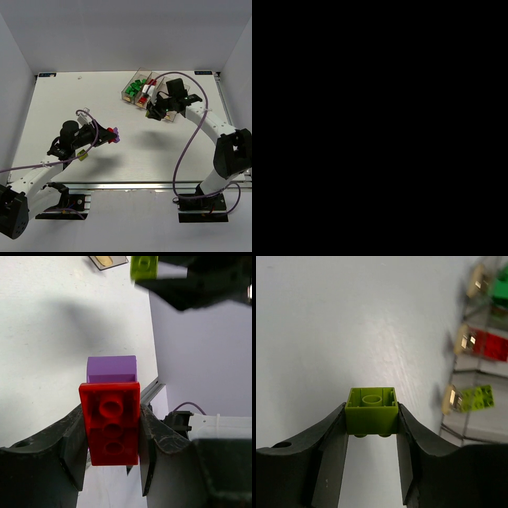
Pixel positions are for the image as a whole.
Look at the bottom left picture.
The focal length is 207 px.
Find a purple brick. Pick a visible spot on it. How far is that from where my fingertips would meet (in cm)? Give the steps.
Where the fingertips would meet: pixel (114, 407), depth ≈ 14.9 cm
Purple brick: pixel (111, 369), depth ≈ 13.0 cm
Ahead = object depth - fingertip depth = 13.0 - 14.9 = -1.9 cm
Right of the fingertips ≈ -0.1 cm
Down from the fingertips ≈ -2.6 cm
Straight-line distance = √(ahead² + right² + down²) = √((-1.9)² + (-0.1)² + (-2.6)²) = 3.2 cm
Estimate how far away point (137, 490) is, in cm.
59.3
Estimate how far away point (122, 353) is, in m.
0.52
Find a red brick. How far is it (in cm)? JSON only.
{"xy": [110, 426], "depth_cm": 12.4}
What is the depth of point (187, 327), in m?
0.71
